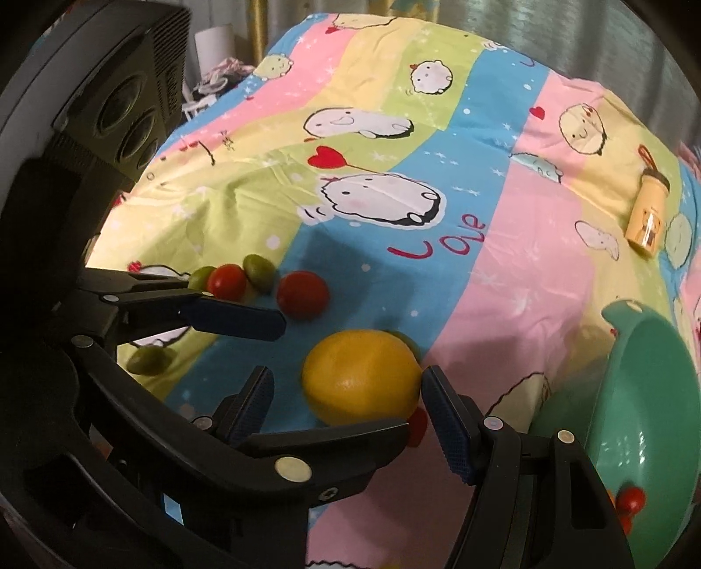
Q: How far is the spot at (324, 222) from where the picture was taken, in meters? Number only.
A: 0.184
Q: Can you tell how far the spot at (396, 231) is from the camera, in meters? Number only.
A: 0.187
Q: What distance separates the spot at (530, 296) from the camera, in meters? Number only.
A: 0.150
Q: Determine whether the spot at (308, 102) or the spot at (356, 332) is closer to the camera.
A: spot at (356, 332)
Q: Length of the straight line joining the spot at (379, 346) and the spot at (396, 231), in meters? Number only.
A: 0.106
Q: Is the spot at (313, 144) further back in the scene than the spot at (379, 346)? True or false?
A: True.
